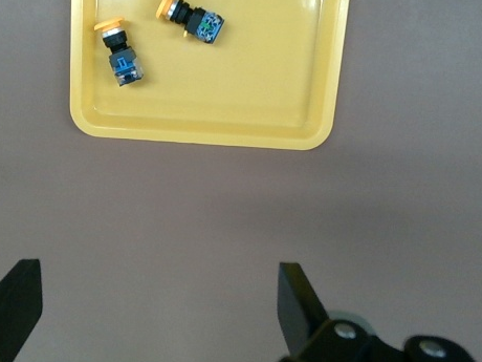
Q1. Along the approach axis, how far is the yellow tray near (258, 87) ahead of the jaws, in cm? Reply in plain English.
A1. The forward distance from the fingertips along the approach axis to the yellow tray near (258, 87) is 38.0 cm.

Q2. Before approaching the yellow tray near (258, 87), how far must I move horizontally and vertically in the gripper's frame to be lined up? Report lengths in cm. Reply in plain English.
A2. To center the yellow tray near (258, 87) on the tool axis, the gripper moves 10.4 cm to the right and 6.3 cm up.

